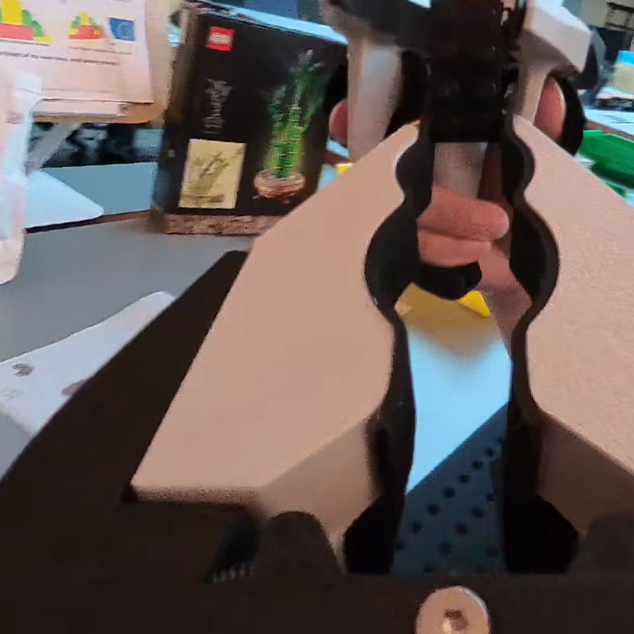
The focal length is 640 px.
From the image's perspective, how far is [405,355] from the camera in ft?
0.266

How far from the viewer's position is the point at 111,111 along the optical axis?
28.88 inches

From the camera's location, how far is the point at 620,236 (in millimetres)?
88

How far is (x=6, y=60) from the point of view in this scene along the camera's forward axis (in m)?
0.664

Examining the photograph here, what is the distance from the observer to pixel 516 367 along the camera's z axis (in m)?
0.076

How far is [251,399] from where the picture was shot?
8.0 cm

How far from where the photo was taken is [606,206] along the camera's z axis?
94mm

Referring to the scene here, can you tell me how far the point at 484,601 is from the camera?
0.184 feet

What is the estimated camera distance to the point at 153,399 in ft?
0.274
